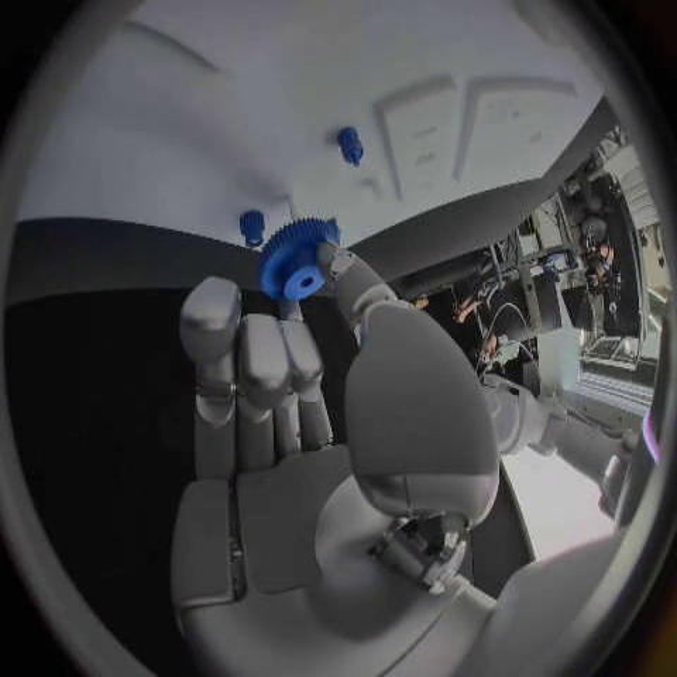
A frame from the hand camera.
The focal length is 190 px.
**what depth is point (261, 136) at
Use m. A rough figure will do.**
around 0.08 m

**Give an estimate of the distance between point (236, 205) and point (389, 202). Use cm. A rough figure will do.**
around 16 cm

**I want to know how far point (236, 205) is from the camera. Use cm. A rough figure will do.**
around 13 cm

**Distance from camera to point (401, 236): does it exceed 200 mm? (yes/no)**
yes

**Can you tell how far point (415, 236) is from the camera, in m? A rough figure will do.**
around 0.31 m

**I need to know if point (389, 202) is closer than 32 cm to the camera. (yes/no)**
yes

